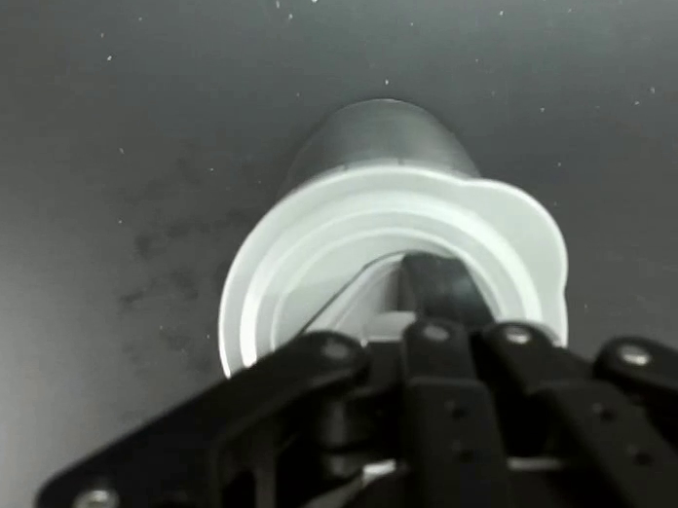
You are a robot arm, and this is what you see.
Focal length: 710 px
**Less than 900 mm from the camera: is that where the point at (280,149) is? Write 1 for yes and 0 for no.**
1

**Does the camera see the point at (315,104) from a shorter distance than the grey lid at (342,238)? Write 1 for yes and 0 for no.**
0

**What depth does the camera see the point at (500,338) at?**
130 mm

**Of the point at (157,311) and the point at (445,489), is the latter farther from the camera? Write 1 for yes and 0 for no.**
0

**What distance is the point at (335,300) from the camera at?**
174 mm

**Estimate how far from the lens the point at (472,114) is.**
398 mm

